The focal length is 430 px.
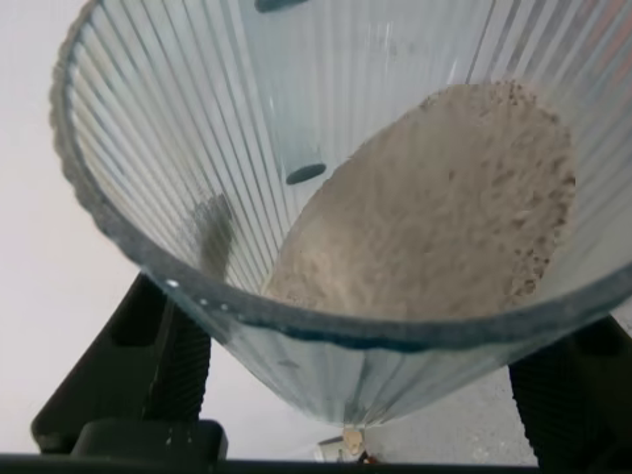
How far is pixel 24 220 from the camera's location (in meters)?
0.44

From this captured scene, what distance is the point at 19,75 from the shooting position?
35.4 cm

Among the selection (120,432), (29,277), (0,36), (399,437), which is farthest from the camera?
(399,437)

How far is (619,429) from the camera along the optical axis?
0.07 m

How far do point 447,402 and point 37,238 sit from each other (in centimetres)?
52.1

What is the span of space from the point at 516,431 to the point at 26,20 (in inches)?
21.55

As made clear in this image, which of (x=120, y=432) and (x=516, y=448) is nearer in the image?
(x=120, y=432)

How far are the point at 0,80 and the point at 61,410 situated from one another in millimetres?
398

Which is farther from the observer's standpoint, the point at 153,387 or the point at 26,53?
the point at 26,53

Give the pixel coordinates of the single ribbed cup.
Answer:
[231, 157]

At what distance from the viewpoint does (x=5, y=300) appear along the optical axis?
49.6 cm

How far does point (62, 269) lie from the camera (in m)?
0.48

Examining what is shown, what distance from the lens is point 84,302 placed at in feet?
1.71

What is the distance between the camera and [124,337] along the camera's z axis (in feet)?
0.26

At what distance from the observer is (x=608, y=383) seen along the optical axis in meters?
0.07

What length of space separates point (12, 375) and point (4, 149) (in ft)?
1.17

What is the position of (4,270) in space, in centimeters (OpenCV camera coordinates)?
(-34.7, 3.7, 46.8)

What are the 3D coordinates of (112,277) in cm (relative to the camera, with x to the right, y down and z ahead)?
(-24.2, 4.8, 50.4)

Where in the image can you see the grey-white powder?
(441, 210)
